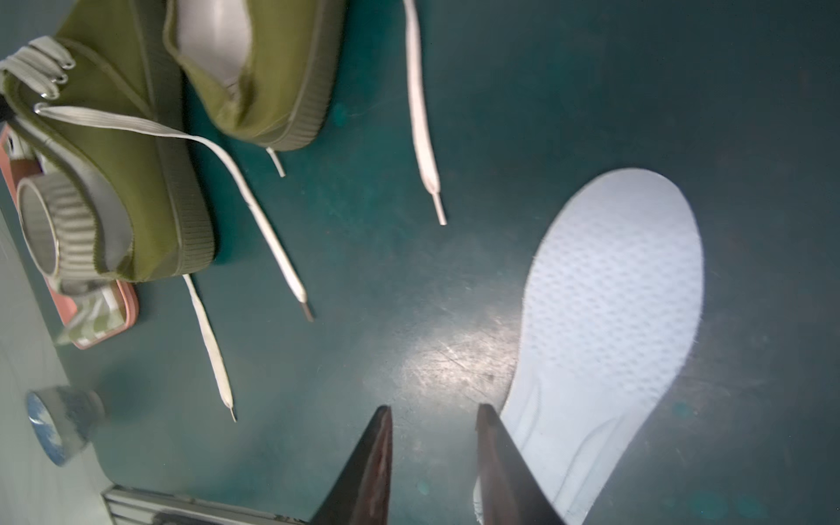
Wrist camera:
How far does the TCP still need to travel forward to reach the level of the loose pale insole @ 613,295? No need to be exact. Tell me briefly.
3 inches forward.
Lateral shift needed to align the end effector with the loose pale insole @ 613,295? No need to be exact. Tell me briefly.
It's 4 inches right.
